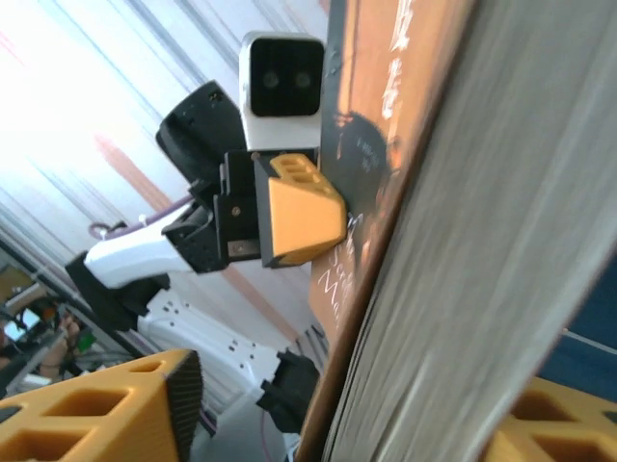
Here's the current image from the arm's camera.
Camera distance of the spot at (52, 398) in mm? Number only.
67

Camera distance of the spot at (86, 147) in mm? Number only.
712

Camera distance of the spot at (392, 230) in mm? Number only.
59

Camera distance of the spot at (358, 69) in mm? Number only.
124

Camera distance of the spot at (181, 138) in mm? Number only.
278

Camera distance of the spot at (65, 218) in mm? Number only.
730

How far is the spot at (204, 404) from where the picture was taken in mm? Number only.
848

